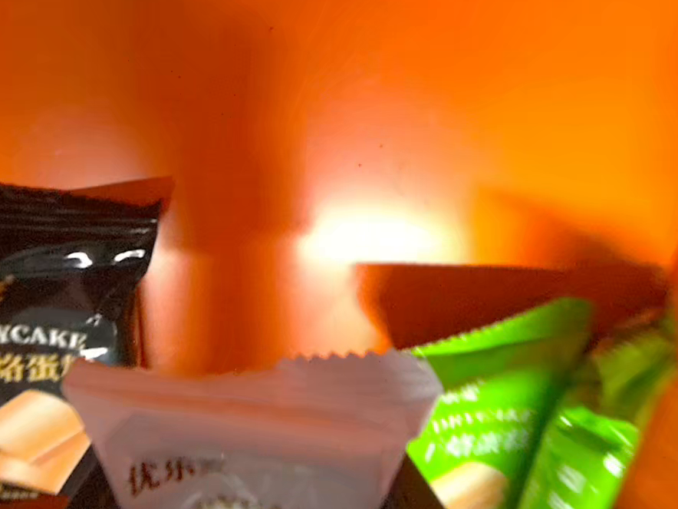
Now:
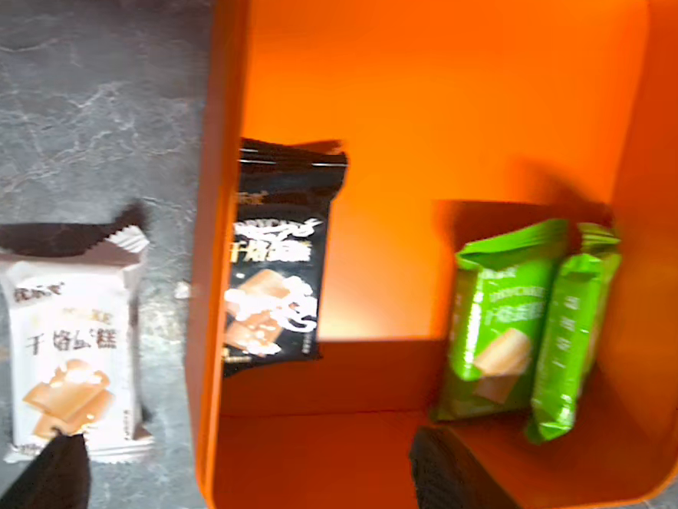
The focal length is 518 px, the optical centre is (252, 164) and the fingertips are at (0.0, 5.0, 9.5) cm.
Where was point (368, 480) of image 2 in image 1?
out of view
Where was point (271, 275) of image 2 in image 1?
[41, 400]
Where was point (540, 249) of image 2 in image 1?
[534, 347]
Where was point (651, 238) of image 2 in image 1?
out of view
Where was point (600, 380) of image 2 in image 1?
out of view
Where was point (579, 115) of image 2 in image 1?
[628, 118]
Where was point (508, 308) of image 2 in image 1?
[465, 438]
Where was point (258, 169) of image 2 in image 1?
out of view
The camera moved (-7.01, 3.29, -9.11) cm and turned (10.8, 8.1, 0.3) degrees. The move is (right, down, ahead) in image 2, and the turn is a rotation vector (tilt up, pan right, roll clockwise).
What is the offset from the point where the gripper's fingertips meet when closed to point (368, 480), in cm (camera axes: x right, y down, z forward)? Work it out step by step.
Same point in image 1: out of view, so can't triangulate
Estimated depth ≈ 18.8 cm
Right of the camera ≈ 4.2 cm
Down from the camera ≈ 10.8 cm
Offset = (right, down, depth) - fingertips = (4.2, 10.8, 18.8) - (0.0, 5.0, 9.5) = (4.2, 5.8, 9.3) cm
Between the fingers? no
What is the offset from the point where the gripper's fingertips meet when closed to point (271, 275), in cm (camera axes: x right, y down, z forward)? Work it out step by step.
Same point in image 1: (41, 400)
Lens distortion: small
Without the rotation = (41, 400) rotated by (-10.8, -8.1, -0.3) degrees = (-81, 558)
Shift in x = -81 - 271 = -352 px
Pixels from centre = -81 - 252 = -333 px
Depth = (focal length * move right - pixels from centre * move ahead) / shift = (518 * (-7.01) - (-333) * (-9.11)) / (-352) = (-3631.18 - 3033.63) / (-352) = -6664.81 / (-352) = 18.9 cm
Right of the camera ≈ 0.7 cm
Down from the camera ≈ 3.8 cm
Offset = (right, down, depth) - fingertips = (0.7, 3.8, 18.9) - (0.0, 5.0, 9.5) = (0.7, -1.2, 9.4) cm
Between the fingers? no
